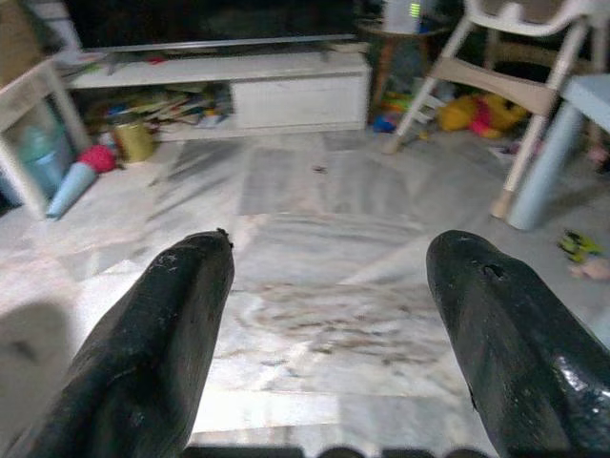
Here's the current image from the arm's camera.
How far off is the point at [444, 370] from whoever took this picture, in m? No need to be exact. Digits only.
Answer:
0.85
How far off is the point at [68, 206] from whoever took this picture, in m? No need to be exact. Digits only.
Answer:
1.33
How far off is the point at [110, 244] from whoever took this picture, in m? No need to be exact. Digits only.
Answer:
1.19
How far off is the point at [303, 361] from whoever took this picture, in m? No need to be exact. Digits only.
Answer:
0.88
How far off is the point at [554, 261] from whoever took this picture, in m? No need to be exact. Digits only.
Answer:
1.04
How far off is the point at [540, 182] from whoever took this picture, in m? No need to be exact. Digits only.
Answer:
1.03
